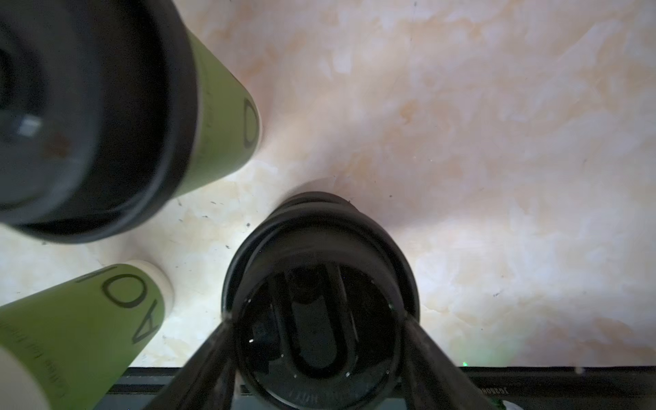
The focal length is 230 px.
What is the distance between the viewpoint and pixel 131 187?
65 millimetres

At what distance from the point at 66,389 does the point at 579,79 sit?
13.22 inches

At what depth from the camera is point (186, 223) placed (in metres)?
0.19

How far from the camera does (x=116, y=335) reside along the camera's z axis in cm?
14.7

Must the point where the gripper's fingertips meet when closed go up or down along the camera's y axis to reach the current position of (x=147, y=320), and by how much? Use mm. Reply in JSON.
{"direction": "down", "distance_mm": 38}

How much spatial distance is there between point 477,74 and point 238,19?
167mm

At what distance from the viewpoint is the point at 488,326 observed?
7.01 inches

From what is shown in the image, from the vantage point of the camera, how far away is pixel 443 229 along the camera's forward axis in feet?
0.56

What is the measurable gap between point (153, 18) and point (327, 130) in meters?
0.12

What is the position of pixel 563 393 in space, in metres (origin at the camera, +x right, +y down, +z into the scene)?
(0.188, 0.143, 0.176)

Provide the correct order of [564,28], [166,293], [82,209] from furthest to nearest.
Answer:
1. [166,293]
2. [564,28]
3. [82,209]

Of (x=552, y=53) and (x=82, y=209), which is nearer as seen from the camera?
(x=82, y=209)

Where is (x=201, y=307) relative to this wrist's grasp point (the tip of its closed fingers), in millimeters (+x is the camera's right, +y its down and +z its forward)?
(-102, 43, 108)

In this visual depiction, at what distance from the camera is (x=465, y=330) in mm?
181

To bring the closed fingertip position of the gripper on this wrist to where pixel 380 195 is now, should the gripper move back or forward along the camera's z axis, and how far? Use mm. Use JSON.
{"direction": "forward", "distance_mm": 77}

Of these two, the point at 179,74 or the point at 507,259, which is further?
the point at 507,259

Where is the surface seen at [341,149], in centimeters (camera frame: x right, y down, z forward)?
(1.7, -3.1, 16.9)

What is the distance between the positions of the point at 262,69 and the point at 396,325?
167 mm

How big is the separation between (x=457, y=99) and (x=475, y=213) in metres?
0.08

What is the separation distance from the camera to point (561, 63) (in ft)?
0.48

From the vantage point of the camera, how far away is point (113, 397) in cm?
22.6

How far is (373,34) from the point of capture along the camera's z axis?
0.507 ft

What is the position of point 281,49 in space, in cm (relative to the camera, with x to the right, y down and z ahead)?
(-2.6, -9.6, 16.2)

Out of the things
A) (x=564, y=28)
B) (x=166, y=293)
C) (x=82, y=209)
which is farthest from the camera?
(x=166, y=293)

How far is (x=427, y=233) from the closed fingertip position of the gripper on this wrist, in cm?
11.5

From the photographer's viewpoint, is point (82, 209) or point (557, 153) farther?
point (557, 153)

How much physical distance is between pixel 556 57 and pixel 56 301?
333mm
